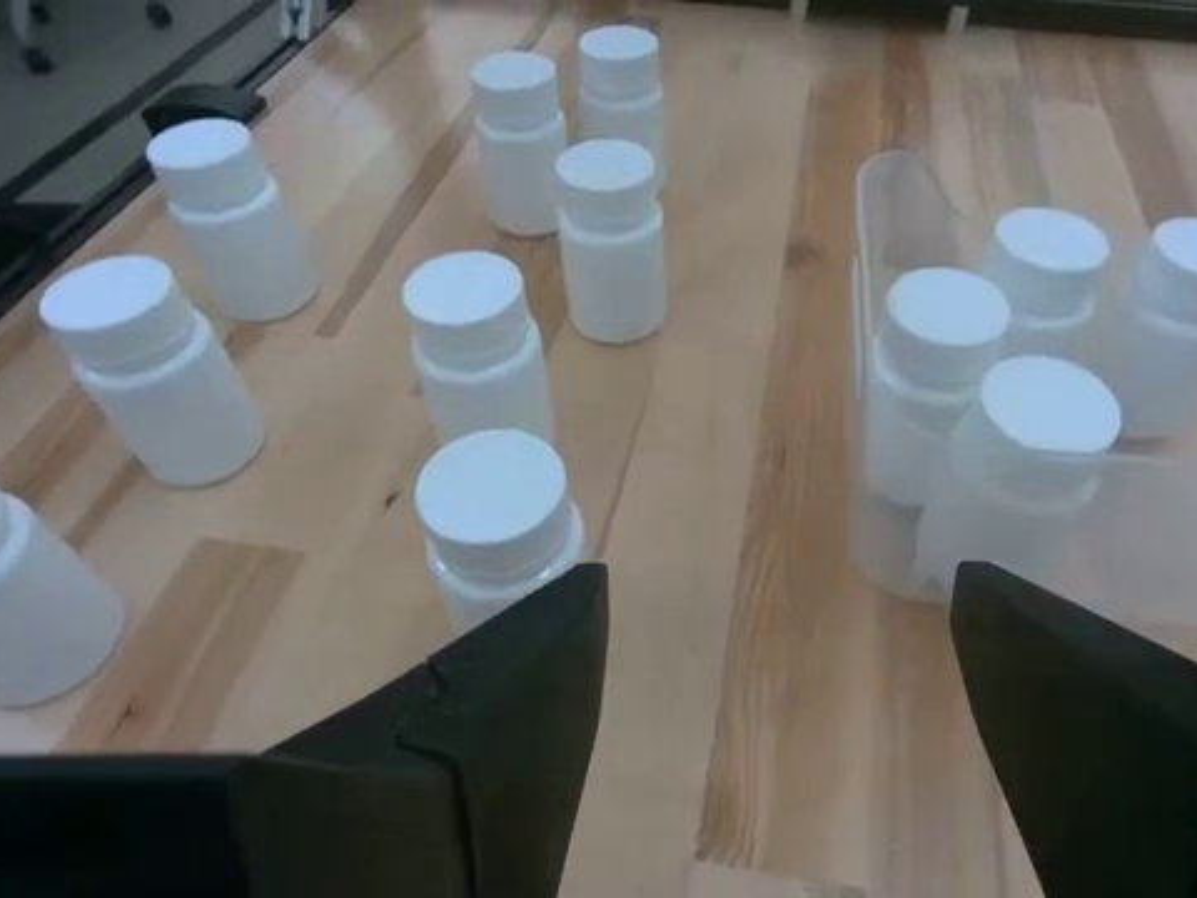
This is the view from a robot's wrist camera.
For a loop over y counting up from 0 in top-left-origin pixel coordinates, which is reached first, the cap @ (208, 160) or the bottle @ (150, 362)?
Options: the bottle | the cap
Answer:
the cap
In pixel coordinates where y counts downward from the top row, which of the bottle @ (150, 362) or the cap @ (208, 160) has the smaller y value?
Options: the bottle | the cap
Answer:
the cap
